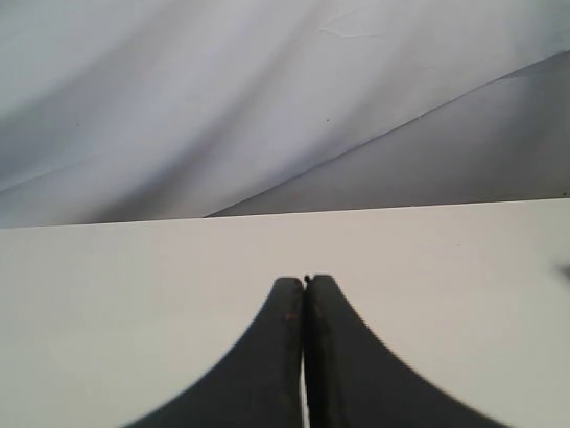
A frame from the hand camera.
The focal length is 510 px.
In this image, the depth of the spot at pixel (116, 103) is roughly 834 mm.
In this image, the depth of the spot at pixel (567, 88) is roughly 893 mm.
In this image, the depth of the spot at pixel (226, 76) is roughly 831 mm.
